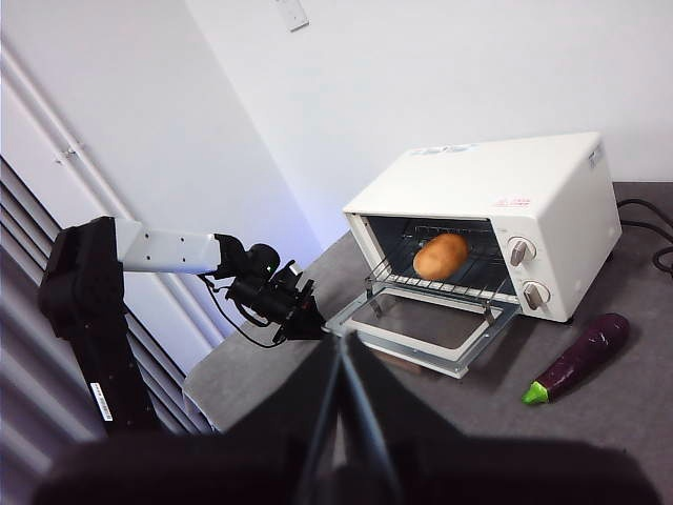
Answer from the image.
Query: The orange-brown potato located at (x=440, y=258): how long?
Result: close to 86 mm
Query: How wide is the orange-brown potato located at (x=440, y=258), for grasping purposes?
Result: I'd estimate 61 mm.
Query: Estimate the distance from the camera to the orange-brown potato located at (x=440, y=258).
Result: Around 707 mm.
